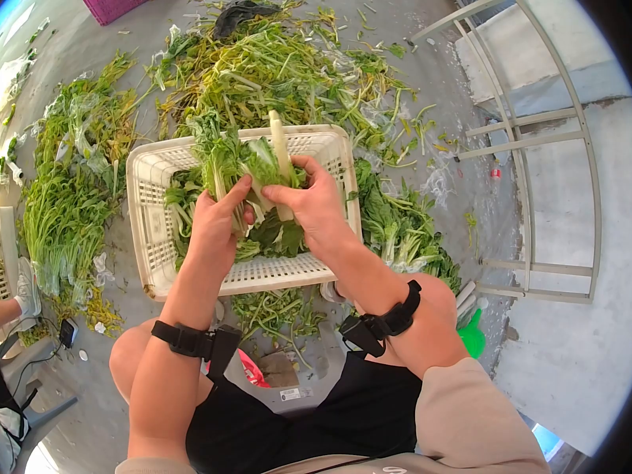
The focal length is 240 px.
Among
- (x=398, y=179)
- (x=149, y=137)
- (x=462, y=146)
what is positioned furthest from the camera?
(x=462, y=146)

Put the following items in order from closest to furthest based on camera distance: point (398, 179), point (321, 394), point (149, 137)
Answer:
point (321, 394) → point (149, 137) → point (398, 179)

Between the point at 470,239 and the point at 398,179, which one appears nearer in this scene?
the point at 398,179

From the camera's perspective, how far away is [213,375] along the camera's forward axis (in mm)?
258

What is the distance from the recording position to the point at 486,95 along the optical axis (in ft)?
3.163

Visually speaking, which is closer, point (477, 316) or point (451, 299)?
point (451, 299)

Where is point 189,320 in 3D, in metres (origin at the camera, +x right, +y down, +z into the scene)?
(-0.145, 0.098, 0.242)

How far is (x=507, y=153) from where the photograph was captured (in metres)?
1.180

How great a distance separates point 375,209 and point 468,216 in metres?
0.680

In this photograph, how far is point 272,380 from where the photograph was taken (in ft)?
2.723

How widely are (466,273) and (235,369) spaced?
3.752 feet

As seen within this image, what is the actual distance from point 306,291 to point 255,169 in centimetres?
63.1

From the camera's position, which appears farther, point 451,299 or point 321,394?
point 321,394

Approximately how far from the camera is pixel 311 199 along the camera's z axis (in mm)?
284

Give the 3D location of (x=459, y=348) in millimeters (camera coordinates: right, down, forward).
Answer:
(206, 153, 271)

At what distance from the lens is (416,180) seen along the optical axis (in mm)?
970

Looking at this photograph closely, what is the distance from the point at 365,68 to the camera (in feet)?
2.845

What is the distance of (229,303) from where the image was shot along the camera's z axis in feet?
2.595

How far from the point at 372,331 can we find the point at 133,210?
1.733 ft

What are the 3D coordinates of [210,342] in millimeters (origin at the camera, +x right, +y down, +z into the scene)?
(-127, 131, 258)

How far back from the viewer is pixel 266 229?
340 mm

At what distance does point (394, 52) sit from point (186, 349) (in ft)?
4.532

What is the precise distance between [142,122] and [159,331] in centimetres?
81.4
